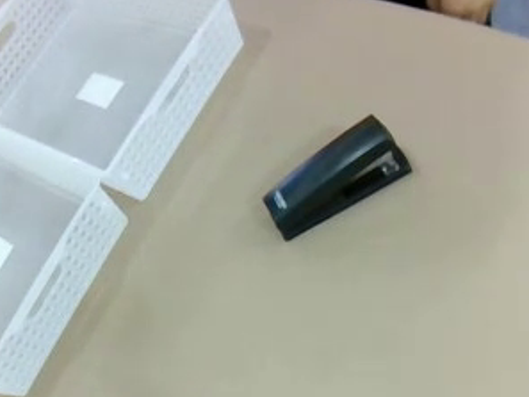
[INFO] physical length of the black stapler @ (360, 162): 4.4 inches
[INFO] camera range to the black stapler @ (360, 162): 18.7 inches
